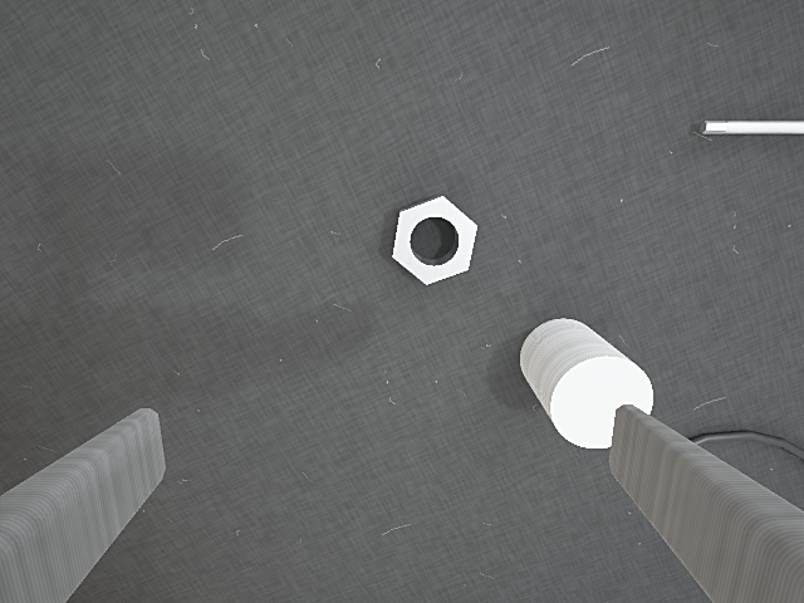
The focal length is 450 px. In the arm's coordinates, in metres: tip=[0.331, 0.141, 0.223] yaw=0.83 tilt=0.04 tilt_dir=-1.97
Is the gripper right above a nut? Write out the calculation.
Nut: pixel (444, 263)
Going straight down, the gripper lands at: (399, 279)
Offset right in the picture: about 0.022 m
Offset up in the picture: about 0.012 m
Picture right, in the arm's axes = (cos(yaw), sin(yaw)) = (cos(0.83), sin(0.83)) = (0.675, 0.738)
Picture up, in the arm's axes = (-sin(yaw), cos(yaw)) = (-0.738, 0.675)
Move = offset right * picture right + offset up * picture up = 0.022 * (0.675, 0.738) + 0.012 * (-0.738, 0.675) = (0.006, 0.024) m
Goal = tip + move = (0.331, 0.141) + (0.006, 0.024) = (0.337, 0.165) m
Length of the move = sqrt(0.006^2 + 0.024^2) = 0.025 m
Lined up (within 0.02 m)? 0.025 >= 0.02, so no
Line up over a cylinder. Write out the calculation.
Cylinder: pixel (582, 381)
Going straight down, the gripper lands at: (399, 279)
Offset right in the picture: about 0.083 m
Offset up in the picture: about -0.034 m
Picture right, in the arm's axes = (cos(yaw), sin(yaw)) = (cos(0.83), sin(0.83)) = (0.675, 0.738)
Picture up, in the arm's axes = (-sin(yaw), cos(yaw)) = (-0.738, 0.675)
Move = offset right * picture right + offset up * picture up = 0.083 * (0.675, 0.738) + (-0.034) * (-0.738, 0.675) = (0.081, 0.038) m
Goal = tip + move = (0.331, 0.141) + (0.081, 0.038) = (0.412, 0.179) m
Length of the move = sqrt(0.081^2 + 0.038^2) = 0.089 m
Lined up to begin with (within 0.02 m)? 0.089 >= 0.02, so no
